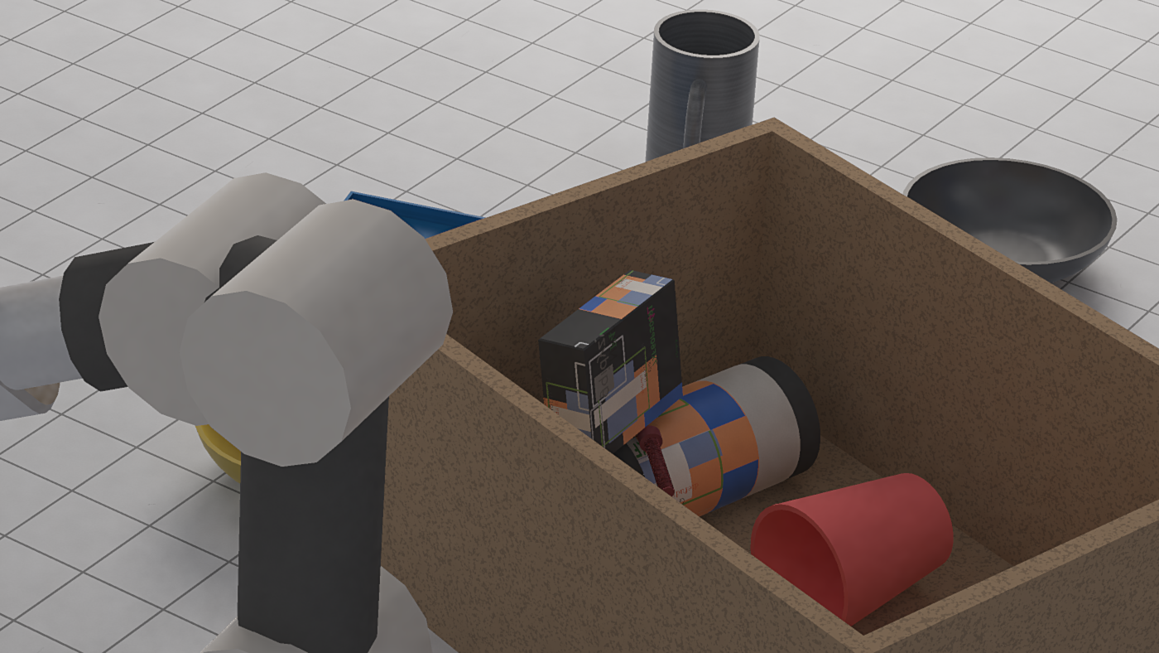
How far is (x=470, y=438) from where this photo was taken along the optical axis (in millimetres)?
1814

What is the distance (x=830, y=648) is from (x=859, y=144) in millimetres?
792

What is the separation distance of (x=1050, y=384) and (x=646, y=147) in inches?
18.68

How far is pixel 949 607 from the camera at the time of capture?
1.648 meters

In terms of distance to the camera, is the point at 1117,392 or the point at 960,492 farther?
the point at 960,492

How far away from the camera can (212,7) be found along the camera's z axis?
2.494 meters

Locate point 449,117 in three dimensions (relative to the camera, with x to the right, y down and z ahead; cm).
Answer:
(-8.4, -13.5, 237.8)

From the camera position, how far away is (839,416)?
6.731 feet

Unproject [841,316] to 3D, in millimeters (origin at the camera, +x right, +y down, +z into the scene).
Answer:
(144, -6, 2024)

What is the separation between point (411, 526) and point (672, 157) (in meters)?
0.261

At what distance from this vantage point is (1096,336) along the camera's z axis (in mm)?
1863

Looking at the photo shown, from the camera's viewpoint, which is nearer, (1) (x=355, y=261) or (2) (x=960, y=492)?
(1) (x=355, y=261)

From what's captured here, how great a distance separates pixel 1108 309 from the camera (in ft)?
7.253

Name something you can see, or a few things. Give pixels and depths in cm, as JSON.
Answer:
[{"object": "bolt", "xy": [656, 457], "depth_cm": 191.3}, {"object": "box", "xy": [615, 360], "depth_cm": 188.8}]

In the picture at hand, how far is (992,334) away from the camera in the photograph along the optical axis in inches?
75.88

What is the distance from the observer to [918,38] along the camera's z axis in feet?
8.225

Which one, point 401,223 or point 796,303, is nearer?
point 401,223

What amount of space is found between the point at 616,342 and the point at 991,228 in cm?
46.5
